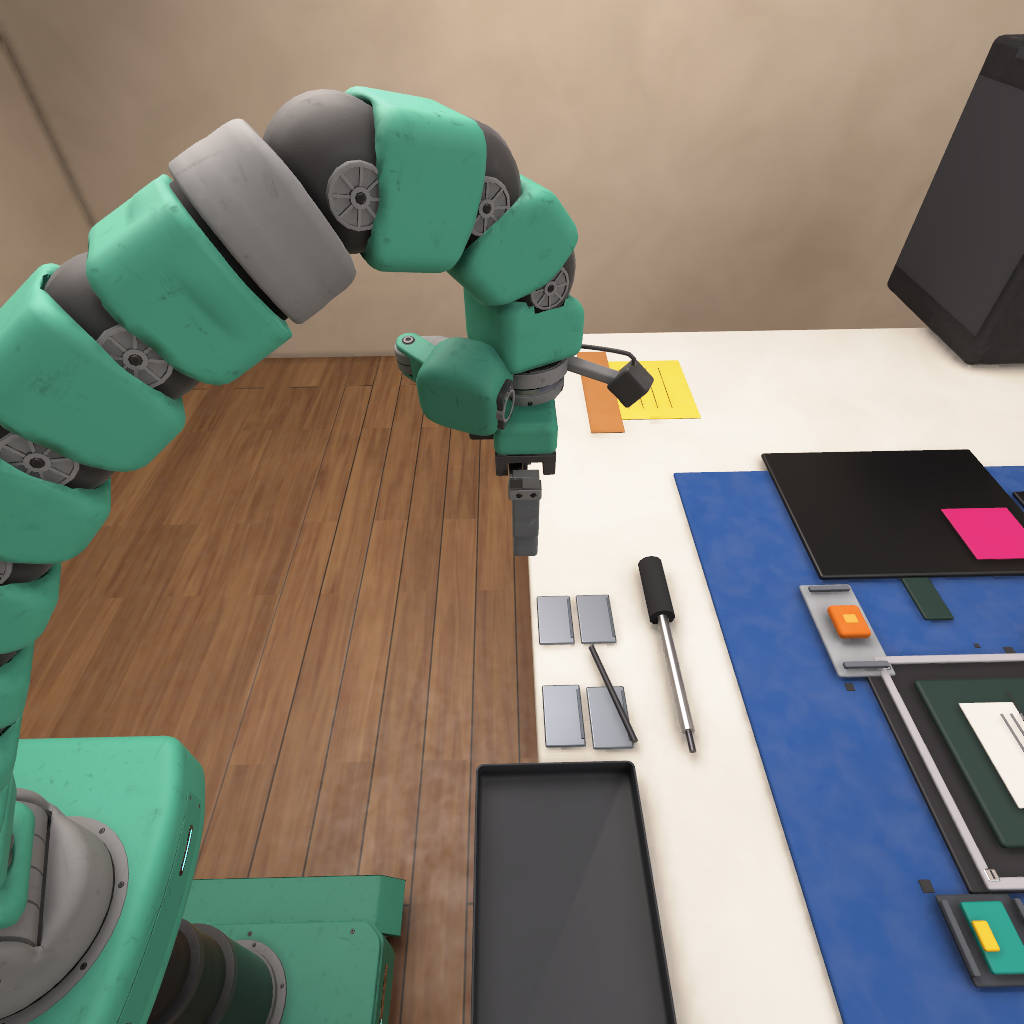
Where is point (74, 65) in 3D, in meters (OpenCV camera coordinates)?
(-1.596, -1.629, 2.217)

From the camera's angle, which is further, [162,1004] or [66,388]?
[162,1004]

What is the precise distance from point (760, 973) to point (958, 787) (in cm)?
38.1

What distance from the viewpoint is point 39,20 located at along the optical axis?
2125 millimetres

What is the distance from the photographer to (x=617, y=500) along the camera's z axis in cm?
126.2

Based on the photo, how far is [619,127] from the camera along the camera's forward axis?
7.837ft

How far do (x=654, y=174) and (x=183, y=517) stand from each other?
2.319 meters

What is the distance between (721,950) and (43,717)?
1870 millimetres

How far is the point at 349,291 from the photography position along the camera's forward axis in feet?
9.317

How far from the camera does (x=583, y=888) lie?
2.504 ft

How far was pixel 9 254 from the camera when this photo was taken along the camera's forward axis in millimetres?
2171

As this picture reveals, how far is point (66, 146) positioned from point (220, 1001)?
9.681 ft

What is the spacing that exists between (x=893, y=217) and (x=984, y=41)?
615 millimetres

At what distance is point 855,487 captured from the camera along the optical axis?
4.102ft

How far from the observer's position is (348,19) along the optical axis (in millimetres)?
2139

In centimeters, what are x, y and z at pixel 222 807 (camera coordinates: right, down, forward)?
(-73.7, 75.2, 154.7)

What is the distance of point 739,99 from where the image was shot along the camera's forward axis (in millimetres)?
2330

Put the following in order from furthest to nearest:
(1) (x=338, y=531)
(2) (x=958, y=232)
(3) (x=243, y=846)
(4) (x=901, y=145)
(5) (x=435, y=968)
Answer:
1. (4) (x=901, y=145)
2. (1) (x=338, y=531)
3. (2) (x=958, y=232)
4. (3) (x=243, y=846)
5. (5) (x=435, y=968)

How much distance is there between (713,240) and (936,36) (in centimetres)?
96.5

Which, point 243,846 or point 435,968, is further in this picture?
point 243,846

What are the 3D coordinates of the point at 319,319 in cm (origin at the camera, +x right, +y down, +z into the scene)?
(-93.0, -93.0, 293.6)

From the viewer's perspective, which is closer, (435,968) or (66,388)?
(66,388)

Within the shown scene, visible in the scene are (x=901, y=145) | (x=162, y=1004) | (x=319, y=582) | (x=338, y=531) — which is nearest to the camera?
(x=162, y=1004)
